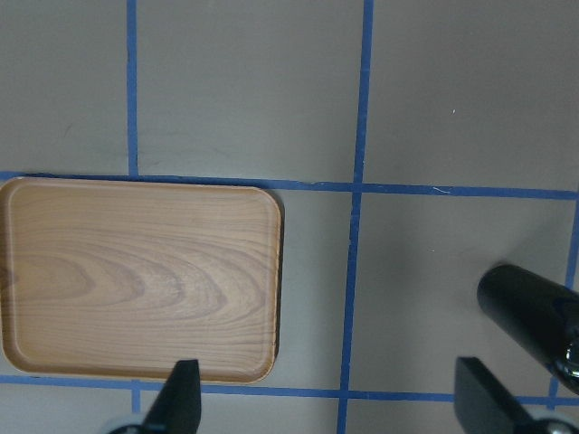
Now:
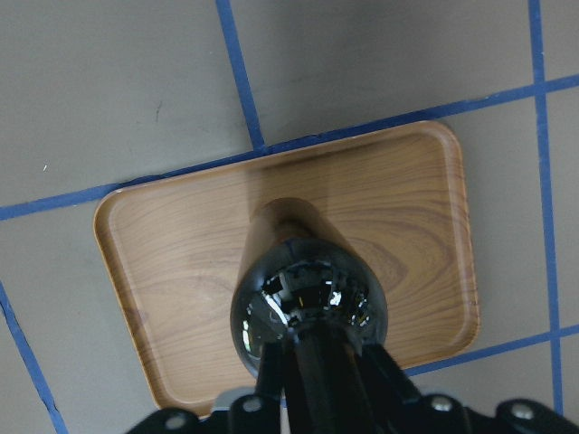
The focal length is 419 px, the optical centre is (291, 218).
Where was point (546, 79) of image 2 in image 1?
[364, 181]
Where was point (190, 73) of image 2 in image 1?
[96, 109]
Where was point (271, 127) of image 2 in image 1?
[146, 162]
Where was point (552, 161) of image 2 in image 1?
[359, 246]
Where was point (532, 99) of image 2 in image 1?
[350, 193]
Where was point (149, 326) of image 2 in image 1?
[17, 287]
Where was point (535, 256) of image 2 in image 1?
[335, 320]
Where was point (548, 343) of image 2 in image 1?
[337, 400]
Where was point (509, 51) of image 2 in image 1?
[336, 155]
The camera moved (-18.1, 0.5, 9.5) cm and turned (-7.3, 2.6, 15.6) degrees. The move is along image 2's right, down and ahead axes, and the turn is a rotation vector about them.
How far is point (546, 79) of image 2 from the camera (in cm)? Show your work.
Same point in image 1: (364, 181)
Lens distortion: small
With the camera's turn undone = (364, 181) rotated by (7.3, -2.6, -15.6) degrees = (326, 111)
Disparity in x = 326 - 546 = -220 px
Pixels from centre = 326 - 291 = 35 px
Depth = (focal length * move right - pixels from centre * move ahead) / disparity = (419 * (-18.1) - 35 * 9.5) / (-220) = (-7583.9 - 332.5) / (-220) = -7916.4 / (-220) = 36.0 cm
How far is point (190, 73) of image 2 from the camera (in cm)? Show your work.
Same point in image 1: (96, 109)
Lens distortion: small
With the camera's turn undone = (96, 109) rotated by (7.3, -2.6, -15.6) degrees = (34, 111)
Disparity in x = 34 - 190 = -156 px
Pixels from centre = 34 - 291 = -257 px
Depth = (focal length * move right - pixels from centre * move ahead) / disparity = (419 * (-18.1) - (-257) * 9.5) / (-156) = (-7583.9 - (-2441.5)) / (-156) = -5142.4 / (-156) = 33.0 cm
